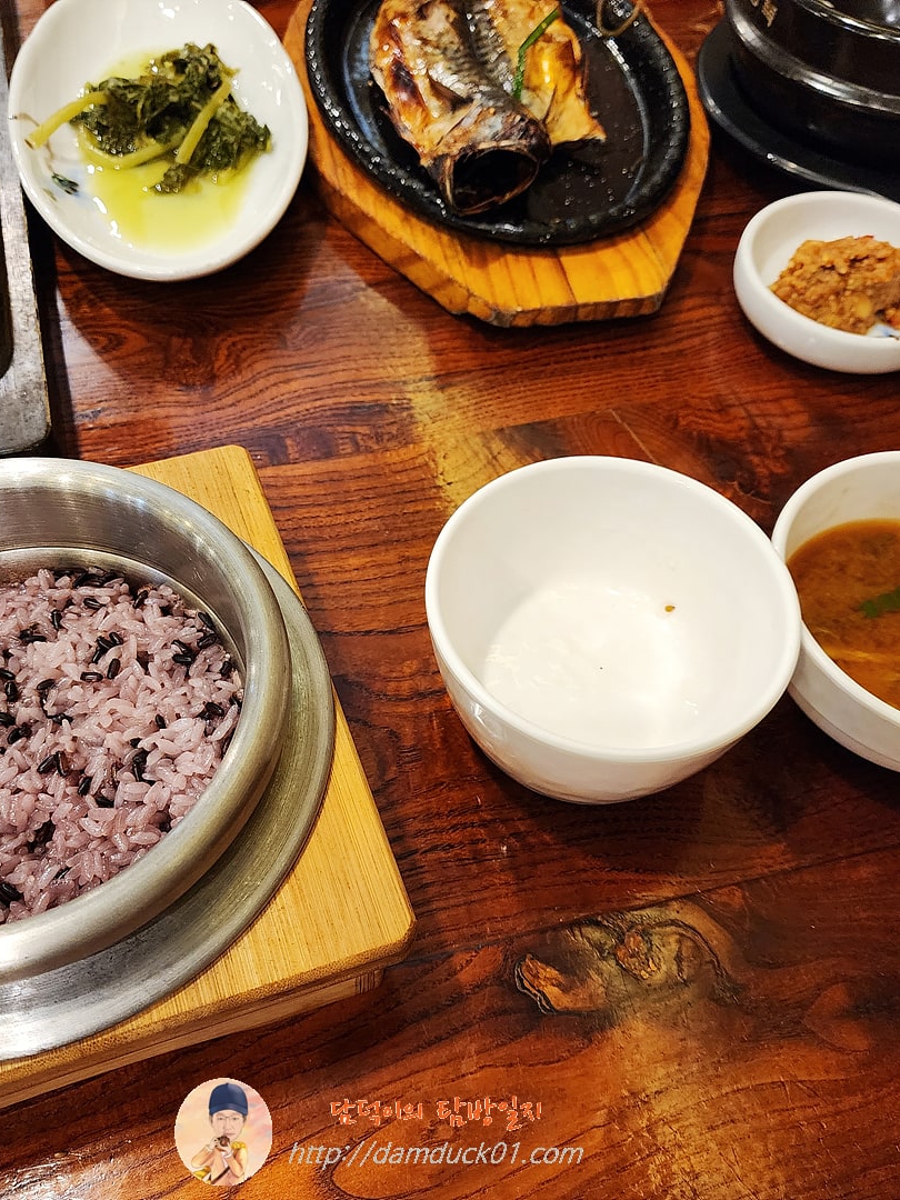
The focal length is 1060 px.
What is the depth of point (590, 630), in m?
0.312
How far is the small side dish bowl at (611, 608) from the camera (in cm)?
34.1
